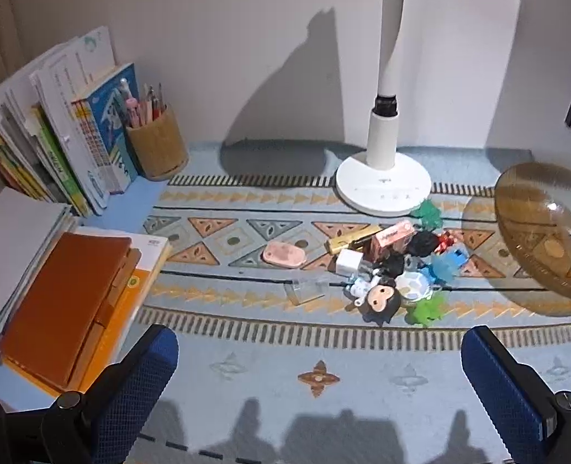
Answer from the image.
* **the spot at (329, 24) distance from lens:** 45.7 cm
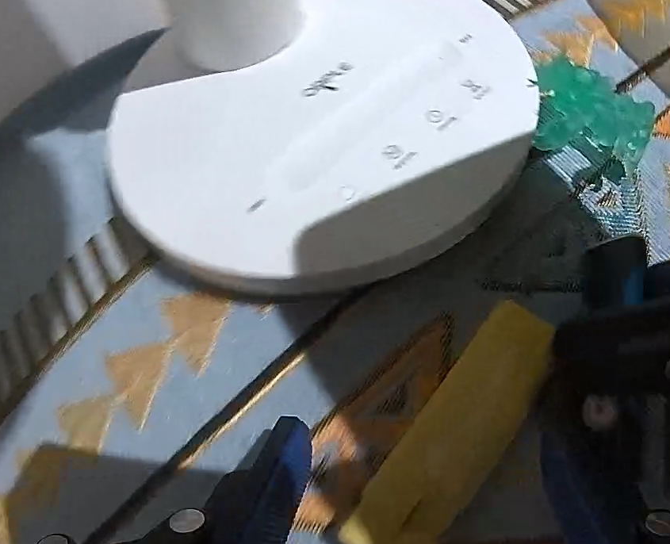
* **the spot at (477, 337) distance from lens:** 12.6 cm
